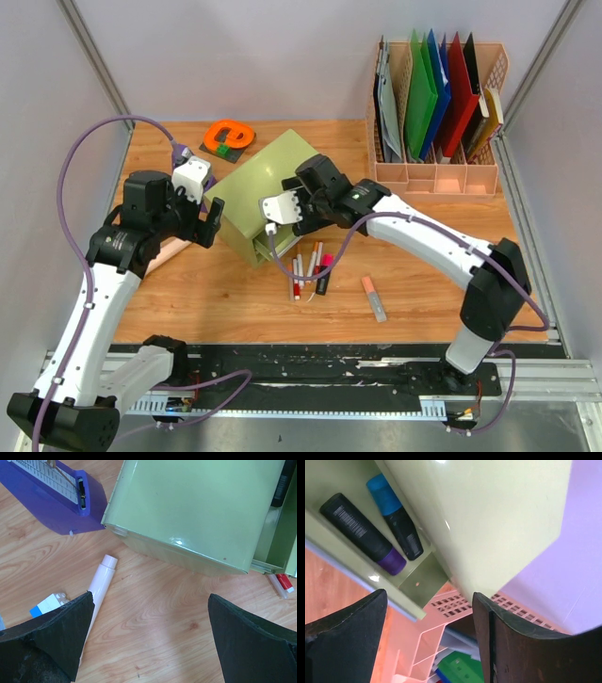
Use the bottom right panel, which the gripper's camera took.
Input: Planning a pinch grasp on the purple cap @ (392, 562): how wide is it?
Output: 2.4 cm
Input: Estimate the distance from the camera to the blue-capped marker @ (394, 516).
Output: 20.1 cm
